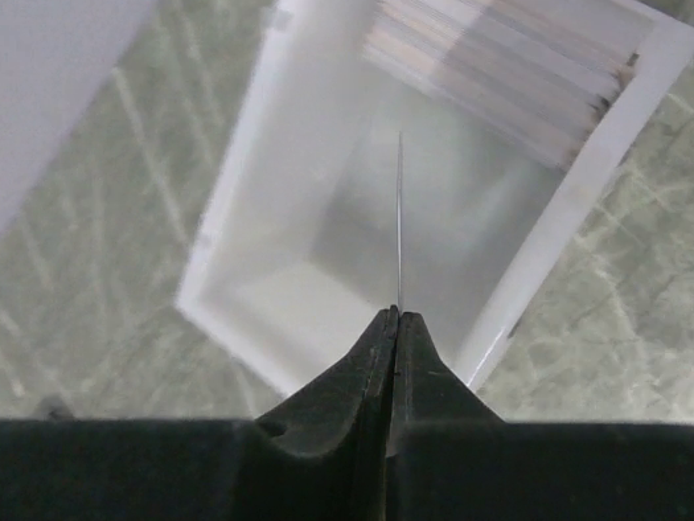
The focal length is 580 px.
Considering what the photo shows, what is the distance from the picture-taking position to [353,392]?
90 millimetres

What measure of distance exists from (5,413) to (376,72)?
0.45 meters

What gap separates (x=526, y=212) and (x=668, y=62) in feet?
0.29

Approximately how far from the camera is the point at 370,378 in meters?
0.10

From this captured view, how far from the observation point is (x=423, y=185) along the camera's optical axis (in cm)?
26.1

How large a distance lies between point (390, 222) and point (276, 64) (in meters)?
0.10

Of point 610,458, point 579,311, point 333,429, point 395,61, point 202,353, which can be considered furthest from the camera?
point 202,353

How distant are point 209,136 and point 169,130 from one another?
3.0 cm

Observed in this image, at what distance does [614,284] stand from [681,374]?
46mm

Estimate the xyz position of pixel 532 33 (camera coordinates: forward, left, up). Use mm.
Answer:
(174, -58, 72)

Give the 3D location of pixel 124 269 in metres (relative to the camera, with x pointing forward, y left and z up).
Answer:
(0.391, 0.141, -0.005)

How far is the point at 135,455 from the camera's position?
0.03 m

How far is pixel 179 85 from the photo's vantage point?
32.9cm

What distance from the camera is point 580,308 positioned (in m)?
0.24

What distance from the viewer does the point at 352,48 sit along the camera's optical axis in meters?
0.22

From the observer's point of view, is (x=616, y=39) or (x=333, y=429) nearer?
(x=333, y=429)

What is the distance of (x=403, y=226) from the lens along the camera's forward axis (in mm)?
270

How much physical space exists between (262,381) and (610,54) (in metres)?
0.26

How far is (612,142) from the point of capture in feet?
0.50

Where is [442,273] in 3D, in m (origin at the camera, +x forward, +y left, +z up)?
(0.268, -0.045, -0.006)

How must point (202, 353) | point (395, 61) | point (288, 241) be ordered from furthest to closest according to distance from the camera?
point (202, 353), point (288, 241), point (395, 61)

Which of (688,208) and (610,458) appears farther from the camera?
(688,208)

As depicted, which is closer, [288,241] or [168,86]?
[288,241]
